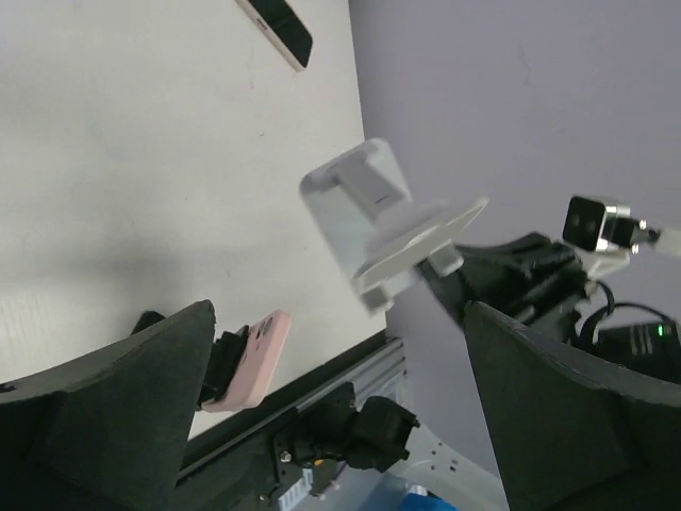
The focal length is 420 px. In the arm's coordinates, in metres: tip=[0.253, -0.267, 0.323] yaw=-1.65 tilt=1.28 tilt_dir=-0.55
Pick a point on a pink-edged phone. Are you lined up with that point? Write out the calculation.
Pink-edged phone: pixel (247, 391)
Going straight down, the gripper lands at: (5, 315)
Offset right in the image ≈ 0.094 m
Offset up in the image ≈ -0.054 m
Image right, in the arm's axes = (cos(yaw), sin(yaw)) = (cos(-1.65), sin(-1.65)) = (-0.079, -0.997)
Image up, in the arm's axes = (-sin(yaw), cos(yaw)) = (0.997, -0.079)
Move = offset right × image right + offset up × image up = 0.094 × (-0.079, -0.997) + (-0.054) × (0.997, -0.079) = (-0.061, -0.089) m
Goal = tip + move = (0.253, -0.267) + (-0.061, -0.089) = (0.192, -0.356) m
Length of the move = √((-0.061)² + (-0.089)²) = 0.108 m
Lined up (within 0.02 m)? 0.108 ≥ 0.02, so no
